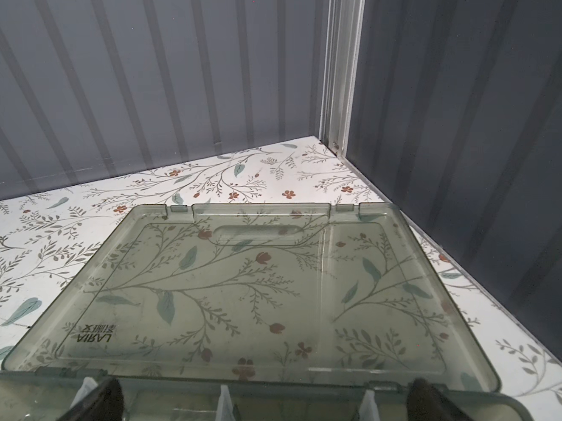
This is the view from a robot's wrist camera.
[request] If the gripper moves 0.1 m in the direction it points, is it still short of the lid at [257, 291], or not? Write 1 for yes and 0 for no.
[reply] 1
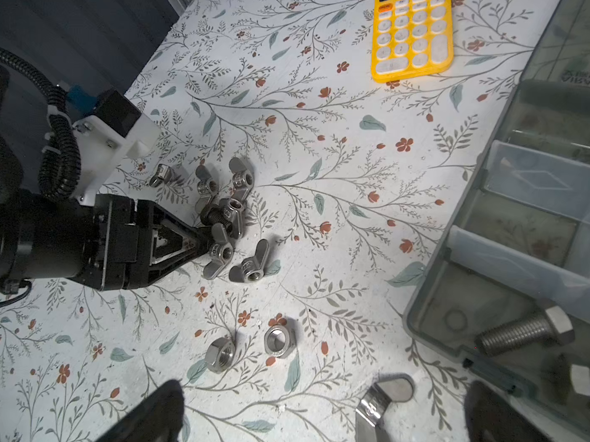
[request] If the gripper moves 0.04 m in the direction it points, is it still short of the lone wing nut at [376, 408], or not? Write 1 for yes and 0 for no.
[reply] 1
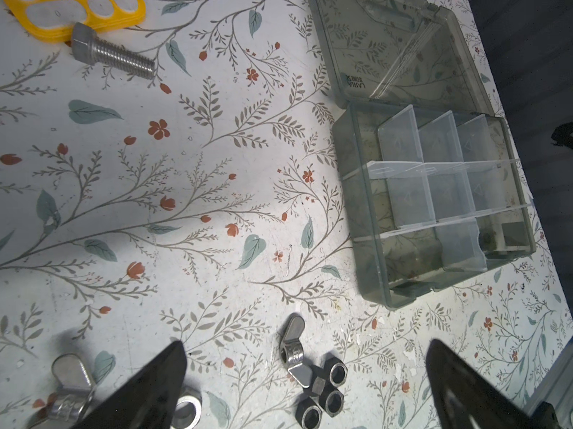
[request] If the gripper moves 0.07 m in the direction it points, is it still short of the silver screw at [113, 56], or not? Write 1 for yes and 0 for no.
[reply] 1
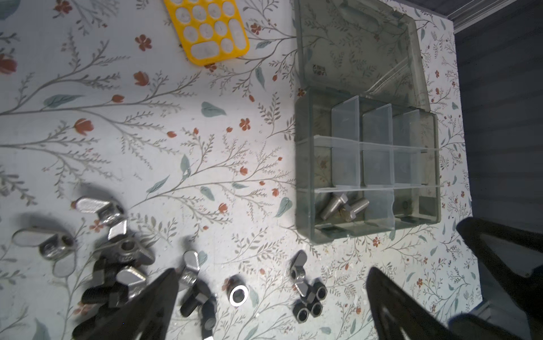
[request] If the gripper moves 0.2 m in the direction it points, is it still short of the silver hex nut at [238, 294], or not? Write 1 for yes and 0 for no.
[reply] 0
